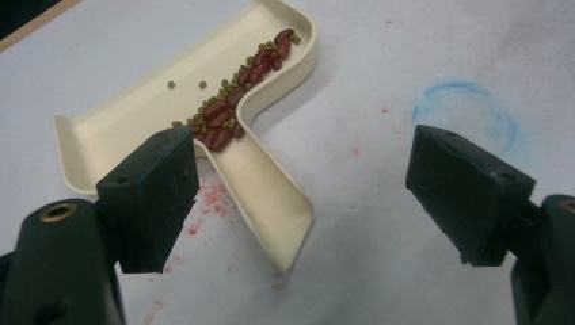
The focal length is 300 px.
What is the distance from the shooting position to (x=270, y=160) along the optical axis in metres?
0.16

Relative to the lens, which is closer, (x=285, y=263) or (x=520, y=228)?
(x=520, y=228)

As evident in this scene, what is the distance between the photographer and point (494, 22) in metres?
0.17

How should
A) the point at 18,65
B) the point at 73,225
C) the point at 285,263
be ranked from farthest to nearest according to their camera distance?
the point at 18,65
the point at 285,263
the point at 73,225

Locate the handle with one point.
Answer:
(269,203)

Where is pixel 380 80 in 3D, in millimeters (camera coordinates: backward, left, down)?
(-170, -54, -48)

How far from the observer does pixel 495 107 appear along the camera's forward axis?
0.472ft

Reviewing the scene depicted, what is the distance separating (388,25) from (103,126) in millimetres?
210

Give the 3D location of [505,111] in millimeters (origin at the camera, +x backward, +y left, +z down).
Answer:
(-142, -106, -25)

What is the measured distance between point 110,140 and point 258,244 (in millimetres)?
137

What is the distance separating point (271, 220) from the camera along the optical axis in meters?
0.14

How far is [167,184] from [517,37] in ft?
0.64

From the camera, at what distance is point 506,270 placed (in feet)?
0.36

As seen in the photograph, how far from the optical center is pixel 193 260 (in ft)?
0.47

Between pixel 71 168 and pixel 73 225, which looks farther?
pixel 71 168

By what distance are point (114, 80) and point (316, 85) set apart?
0.17m

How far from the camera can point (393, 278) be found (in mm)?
119

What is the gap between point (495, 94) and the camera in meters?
0.15
